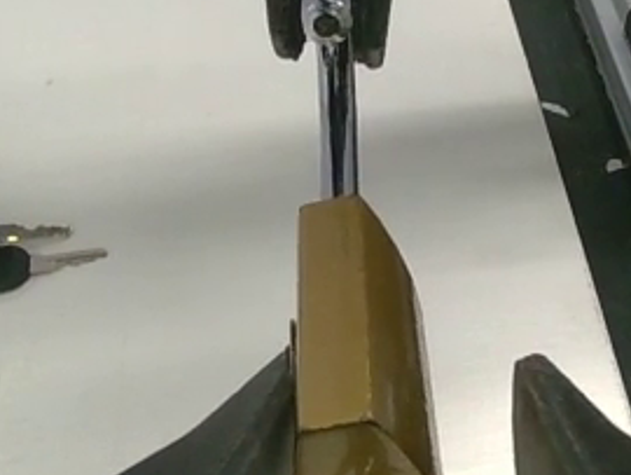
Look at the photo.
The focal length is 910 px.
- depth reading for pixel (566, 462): 100 mm.
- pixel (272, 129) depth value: 439 mm.
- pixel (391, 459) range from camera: 106 mm.
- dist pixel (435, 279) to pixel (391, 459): 273 mm.
